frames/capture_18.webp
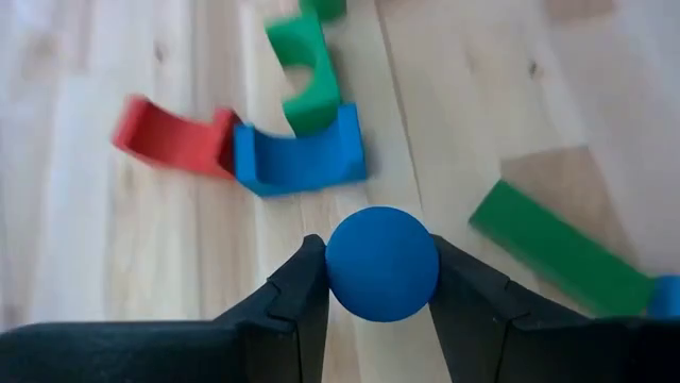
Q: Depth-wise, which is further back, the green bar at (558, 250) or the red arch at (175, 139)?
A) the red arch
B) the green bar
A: A)
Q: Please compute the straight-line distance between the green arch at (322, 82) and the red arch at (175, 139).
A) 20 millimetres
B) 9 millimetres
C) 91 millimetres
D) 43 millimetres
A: C)
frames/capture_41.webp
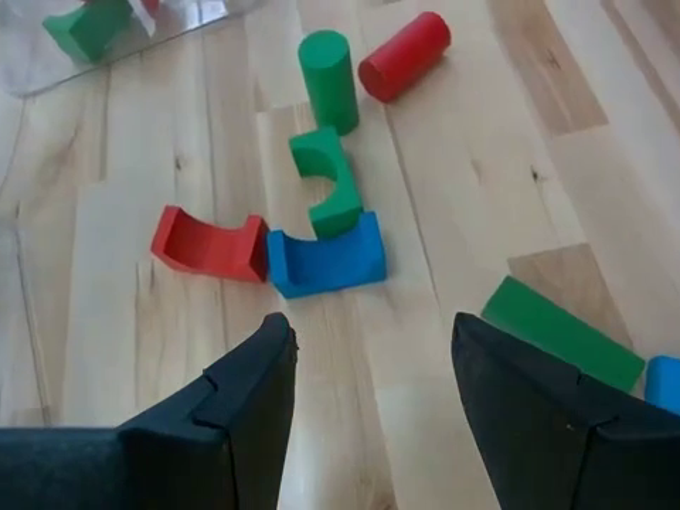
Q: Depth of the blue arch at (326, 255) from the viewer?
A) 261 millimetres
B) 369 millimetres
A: A)
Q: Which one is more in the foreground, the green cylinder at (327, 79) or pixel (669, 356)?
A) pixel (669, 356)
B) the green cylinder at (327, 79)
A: A)
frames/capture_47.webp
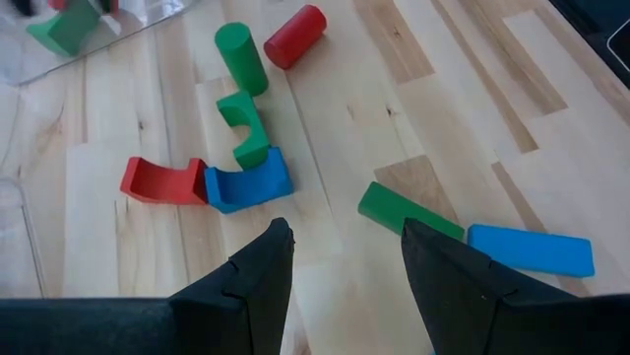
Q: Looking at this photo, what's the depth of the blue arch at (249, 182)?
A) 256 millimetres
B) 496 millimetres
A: A)
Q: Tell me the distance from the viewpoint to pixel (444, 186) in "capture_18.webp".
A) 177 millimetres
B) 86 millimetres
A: A)
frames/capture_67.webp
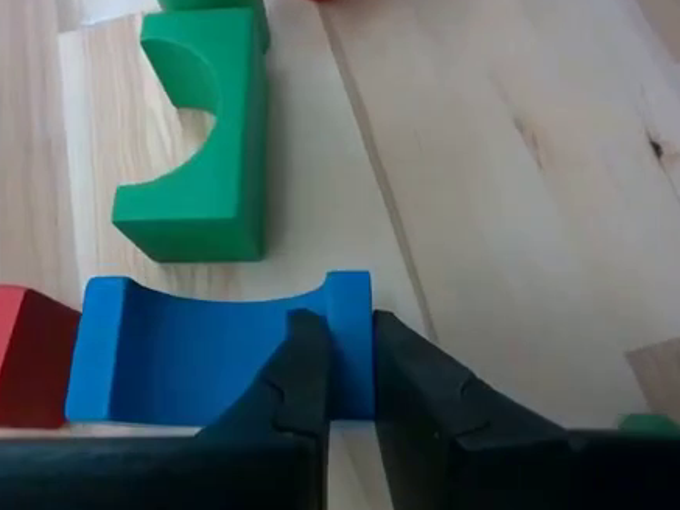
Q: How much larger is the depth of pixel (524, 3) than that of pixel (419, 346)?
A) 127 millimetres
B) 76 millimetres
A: B)
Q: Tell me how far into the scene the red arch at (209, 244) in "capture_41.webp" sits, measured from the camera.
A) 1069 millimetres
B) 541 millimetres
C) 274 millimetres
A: C)
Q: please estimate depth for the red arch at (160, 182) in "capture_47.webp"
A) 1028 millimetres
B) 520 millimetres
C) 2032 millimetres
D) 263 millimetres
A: D)
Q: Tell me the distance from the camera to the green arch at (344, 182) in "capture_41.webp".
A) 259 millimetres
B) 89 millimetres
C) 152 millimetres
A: A)
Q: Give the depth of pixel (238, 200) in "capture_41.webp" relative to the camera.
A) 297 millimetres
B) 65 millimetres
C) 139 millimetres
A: A)
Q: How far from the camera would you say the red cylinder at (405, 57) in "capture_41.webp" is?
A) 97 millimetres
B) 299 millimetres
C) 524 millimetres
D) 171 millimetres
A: B)
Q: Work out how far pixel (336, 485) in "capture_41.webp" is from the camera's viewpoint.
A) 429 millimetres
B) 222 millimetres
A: B)
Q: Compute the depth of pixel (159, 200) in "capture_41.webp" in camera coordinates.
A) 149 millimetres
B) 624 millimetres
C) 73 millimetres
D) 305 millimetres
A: D)
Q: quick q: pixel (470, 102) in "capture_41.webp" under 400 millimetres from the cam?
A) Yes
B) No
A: A)
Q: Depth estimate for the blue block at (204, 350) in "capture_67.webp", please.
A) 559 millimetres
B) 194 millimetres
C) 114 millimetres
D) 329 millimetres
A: C)
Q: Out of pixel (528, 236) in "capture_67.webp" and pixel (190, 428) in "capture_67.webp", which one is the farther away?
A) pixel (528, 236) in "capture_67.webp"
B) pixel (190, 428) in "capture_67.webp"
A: A)
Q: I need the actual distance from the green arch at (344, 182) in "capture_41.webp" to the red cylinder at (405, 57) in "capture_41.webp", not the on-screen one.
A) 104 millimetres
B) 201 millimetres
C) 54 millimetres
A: A)
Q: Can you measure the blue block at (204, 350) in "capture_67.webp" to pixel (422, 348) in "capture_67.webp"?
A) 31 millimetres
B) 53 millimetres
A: B)
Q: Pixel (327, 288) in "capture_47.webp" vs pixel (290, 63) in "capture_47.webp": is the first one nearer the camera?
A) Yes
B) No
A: A)
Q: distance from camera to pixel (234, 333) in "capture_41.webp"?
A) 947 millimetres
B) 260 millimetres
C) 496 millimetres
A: B)
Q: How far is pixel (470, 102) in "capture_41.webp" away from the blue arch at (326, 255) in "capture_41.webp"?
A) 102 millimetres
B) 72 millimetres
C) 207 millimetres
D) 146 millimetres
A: D)
